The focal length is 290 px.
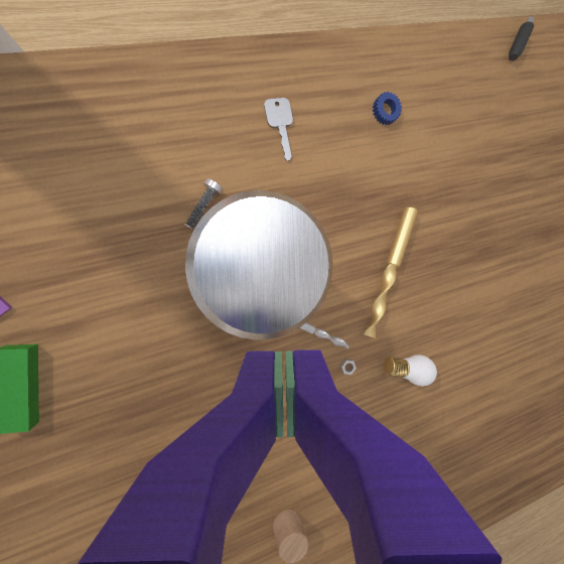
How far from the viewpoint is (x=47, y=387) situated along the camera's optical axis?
21.5 cm

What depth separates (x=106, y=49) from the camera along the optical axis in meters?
0.212

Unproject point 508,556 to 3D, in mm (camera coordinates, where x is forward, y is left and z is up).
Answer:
(1217, -963, -1169)

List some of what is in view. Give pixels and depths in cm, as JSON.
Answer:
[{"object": "nut", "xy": [349, 369], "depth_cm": 27.2}, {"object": "bulb", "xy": [412, 369], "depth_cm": 26.4}, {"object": "block", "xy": [18, 388], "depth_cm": 20.0}, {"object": "key", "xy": [280, 120], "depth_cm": 24.2}, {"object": "bolt", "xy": [203, 201], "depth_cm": 22.5}, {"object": "can", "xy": [259, 265], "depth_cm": 13.7}]

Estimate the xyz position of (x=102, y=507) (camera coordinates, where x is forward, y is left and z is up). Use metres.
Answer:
(0.229, 0.144, -0.180)

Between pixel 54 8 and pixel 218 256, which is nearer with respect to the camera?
pixel 218 256

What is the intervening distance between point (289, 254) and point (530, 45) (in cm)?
38.9

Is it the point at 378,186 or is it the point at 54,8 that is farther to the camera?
the point at 54,8

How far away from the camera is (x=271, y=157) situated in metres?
0.245

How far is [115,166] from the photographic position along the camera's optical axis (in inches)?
8.56

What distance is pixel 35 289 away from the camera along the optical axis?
0.688 feet

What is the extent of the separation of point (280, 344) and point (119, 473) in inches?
6.49

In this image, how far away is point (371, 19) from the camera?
93.5 centimetres

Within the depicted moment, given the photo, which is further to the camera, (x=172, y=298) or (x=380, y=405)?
(x=380, y=405)

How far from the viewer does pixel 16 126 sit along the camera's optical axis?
0.661 ft

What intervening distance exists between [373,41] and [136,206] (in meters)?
0.258

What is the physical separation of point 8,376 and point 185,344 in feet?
0.384

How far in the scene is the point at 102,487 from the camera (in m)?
0.228
